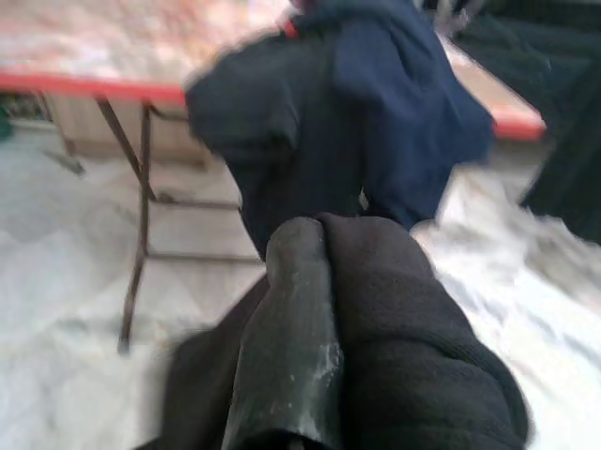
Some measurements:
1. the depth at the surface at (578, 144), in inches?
Estimated at 46.0 in.
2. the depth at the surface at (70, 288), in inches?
Estimated at 38.5 in.
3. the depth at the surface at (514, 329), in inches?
Estimated at 42.0 in.
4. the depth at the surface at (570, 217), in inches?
Estimated at 51.1 in.
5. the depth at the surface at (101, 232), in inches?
Estimated at 44.9 in.
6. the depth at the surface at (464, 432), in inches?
Estimated at 2.9 in.
